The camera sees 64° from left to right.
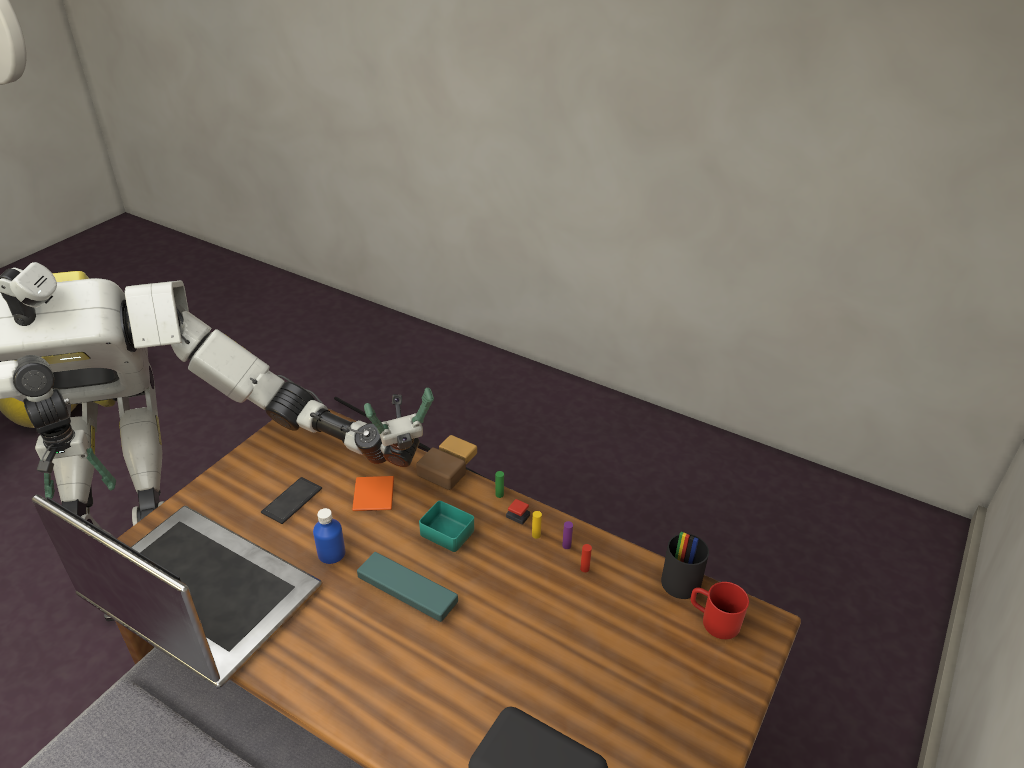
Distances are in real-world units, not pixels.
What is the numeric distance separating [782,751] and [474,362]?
214.4 cm

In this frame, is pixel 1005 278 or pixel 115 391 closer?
pixel 115 391

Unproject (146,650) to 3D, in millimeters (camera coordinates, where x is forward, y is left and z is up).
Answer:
(2108, 938, -684)

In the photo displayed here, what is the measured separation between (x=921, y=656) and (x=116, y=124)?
474.6 cm

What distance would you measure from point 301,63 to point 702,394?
232.3 cm

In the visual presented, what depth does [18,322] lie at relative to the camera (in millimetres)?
1954

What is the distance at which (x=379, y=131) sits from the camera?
12.089ft

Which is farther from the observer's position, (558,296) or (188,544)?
(558,296)

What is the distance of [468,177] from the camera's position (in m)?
3.56

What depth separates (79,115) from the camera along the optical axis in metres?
4.65

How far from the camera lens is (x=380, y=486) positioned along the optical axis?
2142 millimetres

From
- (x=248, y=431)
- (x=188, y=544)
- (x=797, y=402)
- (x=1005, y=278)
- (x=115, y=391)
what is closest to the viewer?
(x=188, y=544)

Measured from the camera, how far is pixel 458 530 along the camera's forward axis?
2.03 m

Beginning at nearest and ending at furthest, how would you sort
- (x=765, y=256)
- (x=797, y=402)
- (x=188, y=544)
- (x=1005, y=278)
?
1. (x=188, y=544)
2. (x=1005, y=278)
3. (x=765, y=256)
4. (x=797, y=402)

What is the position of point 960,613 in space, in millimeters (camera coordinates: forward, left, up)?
(2707, -1478, -756)

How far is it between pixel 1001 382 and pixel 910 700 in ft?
3.65

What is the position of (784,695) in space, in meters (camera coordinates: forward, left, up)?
(2.551, -0.846, -0.967)

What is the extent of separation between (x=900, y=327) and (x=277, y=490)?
2176 millimetres

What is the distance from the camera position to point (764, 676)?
1.73m

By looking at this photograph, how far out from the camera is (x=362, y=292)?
14.196ft

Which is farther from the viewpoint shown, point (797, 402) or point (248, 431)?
point (248, 431)

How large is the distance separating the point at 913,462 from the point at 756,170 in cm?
128.2

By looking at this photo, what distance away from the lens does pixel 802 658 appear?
2.66 metres
